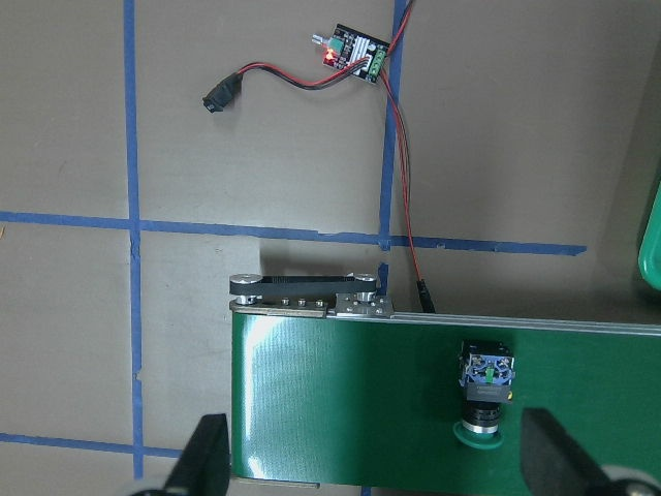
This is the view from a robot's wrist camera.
Measured from the camera, the spot at (498,132) is 43 centimeters away.
From the lens, the spot at (41,93) is about 44 centimeters away.
The spot at (561,22) lies at roughly 41 centimeters from the camera.
The distance separating the spot at (305,283) and the spot at (57,38) is roughly 32 centimeters.
In camera coordinates, the spot at (420,402) has a depth of 40 centimeters.
